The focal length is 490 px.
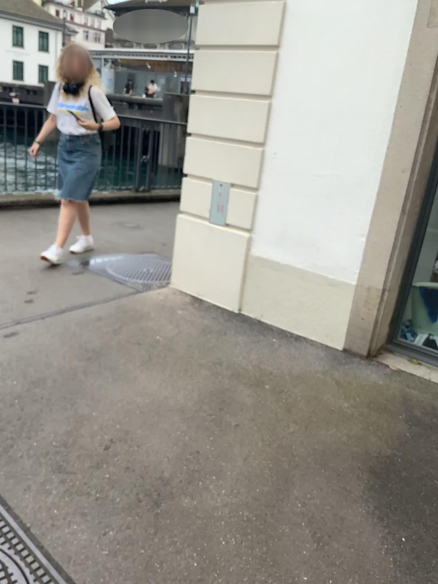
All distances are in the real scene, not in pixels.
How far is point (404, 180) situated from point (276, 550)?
1924mm

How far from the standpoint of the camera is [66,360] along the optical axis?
8.34 feet

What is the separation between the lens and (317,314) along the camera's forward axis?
10.1 ft

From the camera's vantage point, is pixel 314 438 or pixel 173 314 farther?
pixel 173 314

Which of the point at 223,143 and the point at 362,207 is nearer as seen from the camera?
the point at 362,207

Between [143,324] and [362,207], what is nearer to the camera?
[362,207]

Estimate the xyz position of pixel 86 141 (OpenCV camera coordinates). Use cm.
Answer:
(-104, -114, 390)

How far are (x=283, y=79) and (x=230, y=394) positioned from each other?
6.08 feet

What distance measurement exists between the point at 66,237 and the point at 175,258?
1.01 meters

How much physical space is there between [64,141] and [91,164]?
0.92 ft

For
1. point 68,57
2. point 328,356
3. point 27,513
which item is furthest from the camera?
point 68,57

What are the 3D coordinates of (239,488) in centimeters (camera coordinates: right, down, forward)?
(8, 75, 182)

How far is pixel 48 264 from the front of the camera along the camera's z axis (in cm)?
394

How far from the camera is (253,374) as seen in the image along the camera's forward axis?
261 cm

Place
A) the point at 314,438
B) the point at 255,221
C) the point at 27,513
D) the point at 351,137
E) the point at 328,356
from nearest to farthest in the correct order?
the point at 27,513 < the point at 314,438 < the point at 351,137 < the point at 328,356 < the point at 255,221

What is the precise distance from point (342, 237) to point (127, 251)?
2.33m

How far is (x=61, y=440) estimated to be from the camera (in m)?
1.98

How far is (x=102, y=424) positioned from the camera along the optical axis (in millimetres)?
2096

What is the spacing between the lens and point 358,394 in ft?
8.27

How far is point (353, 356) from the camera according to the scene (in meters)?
2.94

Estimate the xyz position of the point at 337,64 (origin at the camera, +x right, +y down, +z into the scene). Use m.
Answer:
(0.66, -1.22, 2.71)

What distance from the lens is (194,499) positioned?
5.75ft

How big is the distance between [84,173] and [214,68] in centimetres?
133
